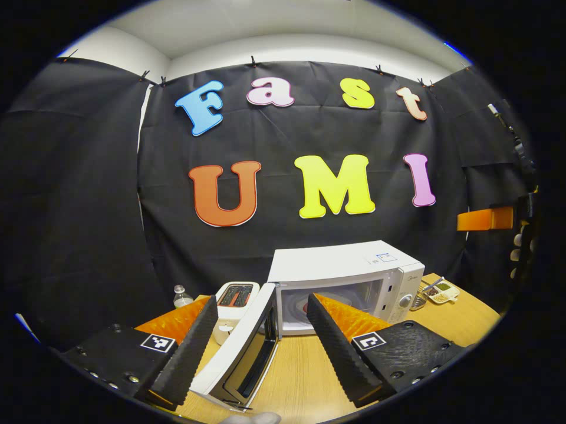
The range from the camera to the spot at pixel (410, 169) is 71.6 centimetres.
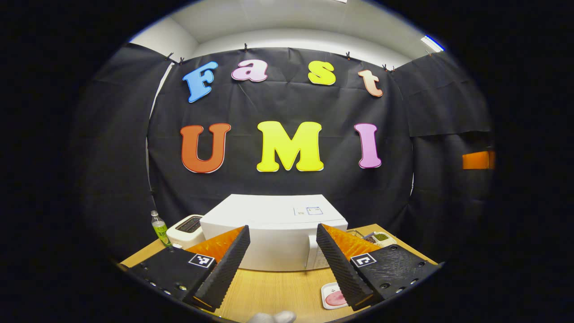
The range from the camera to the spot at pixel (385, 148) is 70.7 centimetres.
